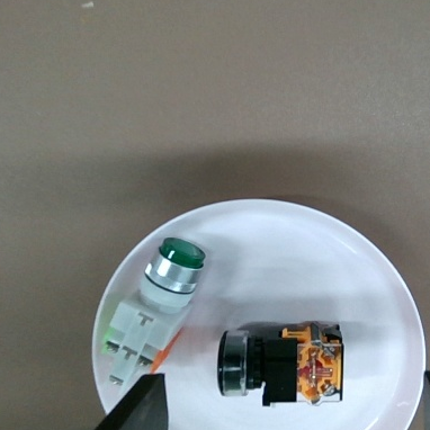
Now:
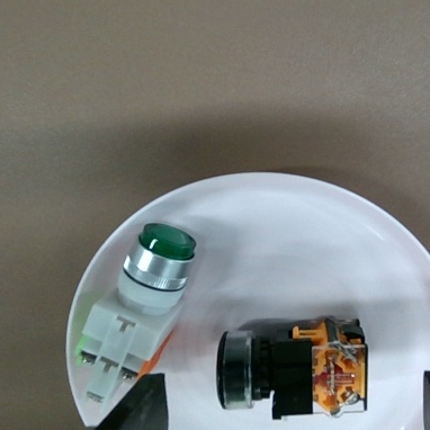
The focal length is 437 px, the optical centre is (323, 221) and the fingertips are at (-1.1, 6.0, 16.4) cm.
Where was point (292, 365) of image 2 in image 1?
[281, 359]
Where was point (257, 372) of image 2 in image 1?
[251, 364]
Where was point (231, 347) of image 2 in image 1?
[230, 343]
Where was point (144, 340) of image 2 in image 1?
[160, 333]
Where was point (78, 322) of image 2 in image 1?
[105, 317]
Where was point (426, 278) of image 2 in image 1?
[395, 291]
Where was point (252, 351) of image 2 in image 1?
[248, 347]
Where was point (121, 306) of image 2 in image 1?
[141, 305]
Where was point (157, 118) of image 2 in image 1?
[177, 152]
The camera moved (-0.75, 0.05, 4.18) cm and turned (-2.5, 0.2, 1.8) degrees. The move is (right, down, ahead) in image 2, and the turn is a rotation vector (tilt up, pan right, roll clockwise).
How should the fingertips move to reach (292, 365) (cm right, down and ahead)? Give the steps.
In image 1: (281, 359)
Lens distortion: small
Without the rotation = (281, 359) rotated by (2.5, -0.2, -1.8) degrees = (284, 340)
Disparity in y = 340 - 365 = -25 px
Pixels from centre = 340 - 221 = 119 px
Depth = (focal length * move down - pixels from centre * move ahead) / disparity = (437 * 0.05 - 119 * 4.18) / (-25) = (21.85 - 497.42) / (-25) = -475.57 / (-25) = 19.0 cm
Right of the camera = (x - centre x) * depth / focal length = (292 - 323) * 19.0 / 437 = -1.3 cm
Down from the camera = (y - centre y) * depth / focal length = (365 - 221) * 19.0 / 437 = 6.3 cm
Offset = (right, down, depth) - fingertips = (-1.3, 6.3, 19.0) - (-1.1, 6.0, 16.4) = (-0.2, 0.3, 2.6) cm
Would the fingertips close on that exact spot? no
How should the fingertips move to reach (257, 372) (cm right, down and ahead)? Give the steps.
In image 1: (251, 364)
Lens distortion: small
Without the rotation = (251, 364) rotated by (2.5, -0.2, -1.8) degrees = (255, 345)
Disparity in y = 345 - 372 = -27 px
Pixels from centre = 345 - 221 = 124 px
Depth = (focal length * move down - pixels from centre * move ahead) / disparity = (437 * 0.05 - 124 * 4.18) / (-27) = (21.85 - 518.32) / (-27) = -496.47 / (-27) = 18.4 cm
Right of the camera = (x - centre x) * depth / focal length = (257 - 323) * 18.4 / 437 = -2.8 cm
Down from the camera = (y - centre y) * depth / focal length = (372 - 221) * 18.4 / 437 = 6.4 cm
Offset = (right, down, depth) - fingertips = (-2.8, 6.4, 18.4) - (-1.1, 6.0, 16.4) = (-1.7, 0.4, 2.0) cm
Would the fingertips close on that exact spot? no
